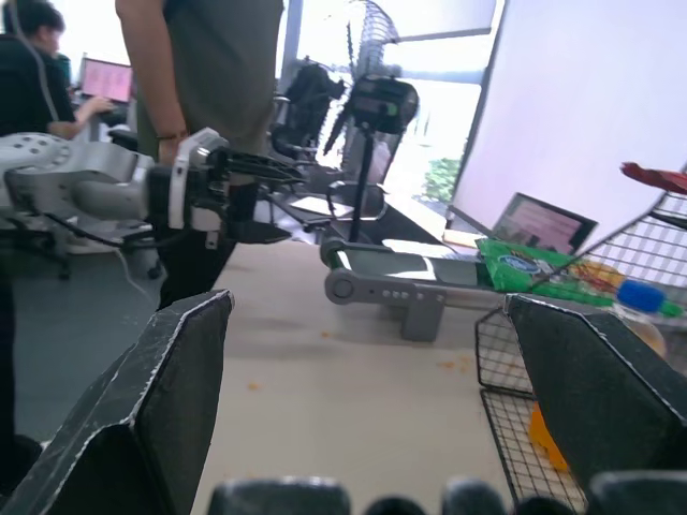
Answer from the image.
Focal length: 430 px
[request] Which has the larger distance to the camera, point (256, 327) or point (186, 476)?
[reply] point (256, 327)
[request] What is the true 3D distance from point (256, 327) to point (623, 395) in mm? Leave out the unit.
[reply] 408
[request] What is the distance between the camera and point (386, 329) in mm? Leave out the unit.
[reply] 496
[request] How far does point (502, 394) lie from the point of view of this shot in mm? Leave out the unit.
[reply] 413
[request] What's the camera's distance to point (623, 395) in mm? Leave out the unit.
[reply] 66
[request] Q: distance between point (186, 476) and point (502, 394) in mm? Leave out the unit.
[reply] 403
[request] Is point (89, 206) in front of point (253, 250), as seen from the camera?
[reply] yes
